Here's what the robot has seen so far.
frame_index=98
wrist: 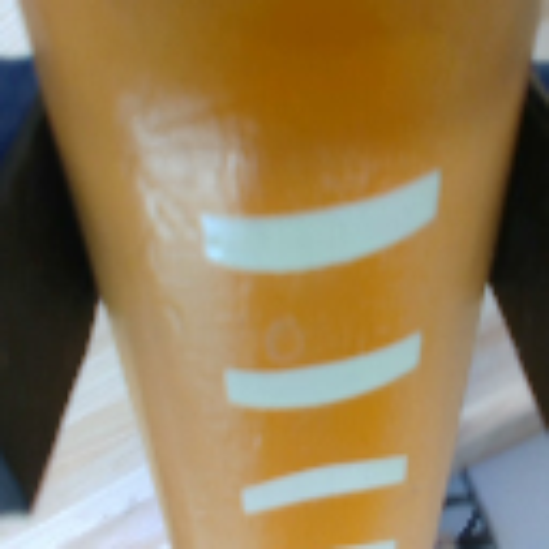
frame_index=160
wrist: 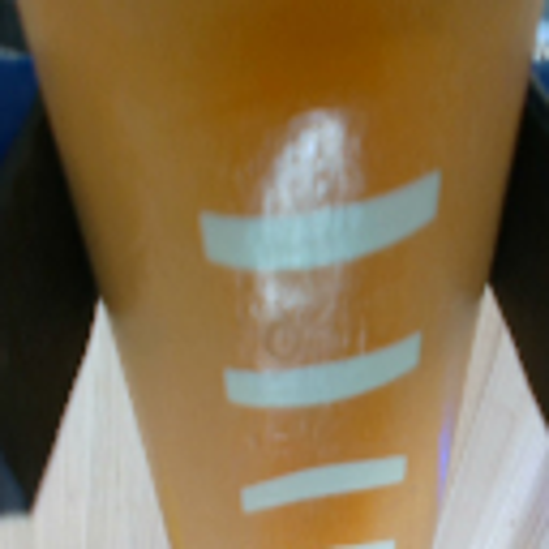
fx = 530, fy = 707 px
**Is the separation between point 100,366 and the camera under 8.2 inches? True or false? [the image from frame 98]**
False

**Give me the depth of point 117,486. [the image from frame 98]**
16.6 inches

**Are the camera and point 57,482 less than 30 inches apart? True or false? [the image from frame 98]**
True

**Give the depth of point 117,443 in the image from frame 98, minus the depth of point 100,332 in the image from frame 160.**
2.4 inches

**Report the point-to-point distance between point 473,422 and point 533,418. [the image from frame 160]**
1.8 inches

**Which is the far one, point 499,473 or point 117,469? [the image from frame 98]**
Point 499,473

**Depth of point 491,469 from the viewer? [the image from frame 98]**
19.1 inches

